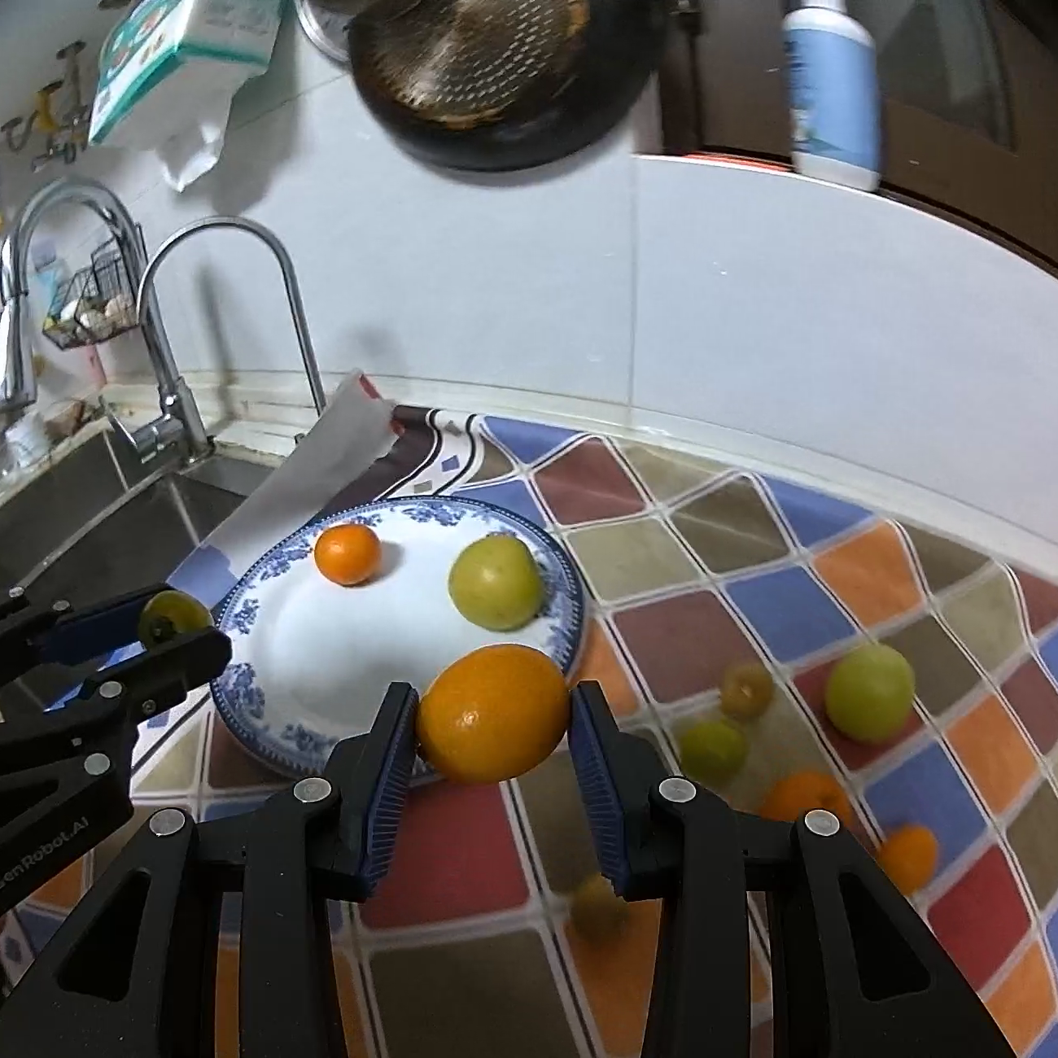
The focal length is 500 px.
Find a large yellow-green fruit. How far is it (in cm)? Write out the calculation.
Position in the image: (496, 589)
Edge pixels: (474, 542), (517, 628)
Span in the image = sqrt((517 - 474)^2 + (628 - 542)^2) = 96 px
Actual span ≈ 5.0 cm
Distance = focal length * actual span / span in the image = 500 * 5.0 / 96 = 26.0 cm
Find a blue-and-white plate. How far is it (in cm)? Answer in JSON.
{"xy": [321, 648], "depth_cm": 27.3}
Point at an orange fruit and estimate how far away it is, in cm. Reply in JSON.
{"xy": [492, 714], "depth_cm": 10.6}
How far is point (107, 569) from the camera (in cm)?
39.8
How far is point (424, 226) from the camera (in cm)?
33.0
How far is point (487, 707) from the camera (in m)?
0.11
